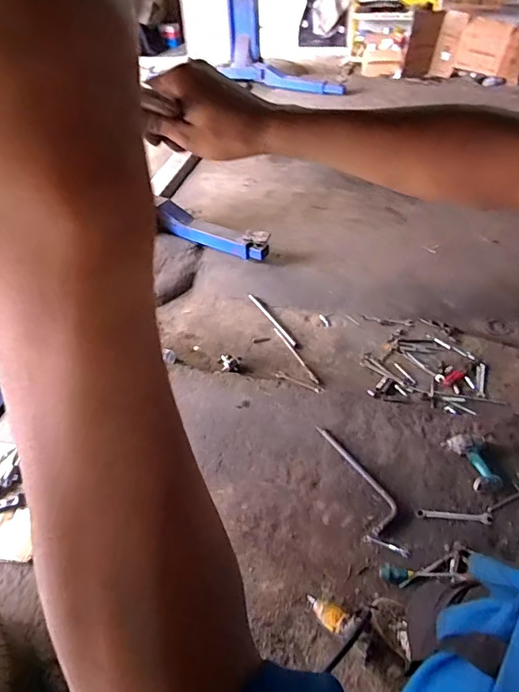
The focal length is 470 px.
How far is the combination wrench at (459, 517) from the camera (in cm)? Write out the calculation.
Opposite edges: (417, 516), (493, 518)
True size across the line of sight ≈ 24.3 cm
Size in the image = √((493 − 417)² + (518 − 516)²) = 76 px
Depth = focal length × true size / size in the image = 470 × 24.3 / 76 = 150.3 cm
